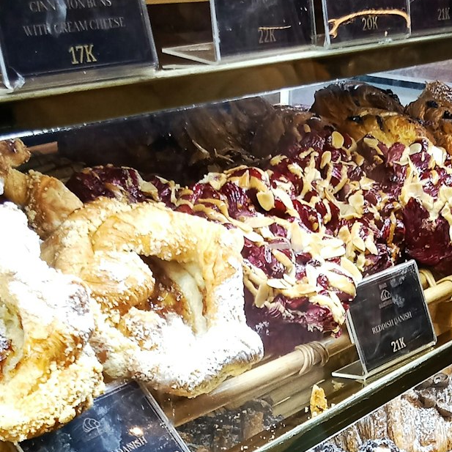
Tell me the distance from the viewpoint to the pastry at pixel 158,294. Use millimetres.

Looks like 934 mm.

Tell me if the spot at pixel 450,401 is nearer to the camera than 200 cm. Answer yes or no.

Yes.

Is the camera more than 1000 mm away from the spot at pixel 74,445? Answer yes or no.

No.

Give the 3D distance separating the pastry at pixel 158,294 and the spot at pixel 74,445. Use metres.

Somewhere around 0.162 m.

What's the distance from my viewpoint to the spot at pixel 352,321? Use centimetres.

102.3 cm.

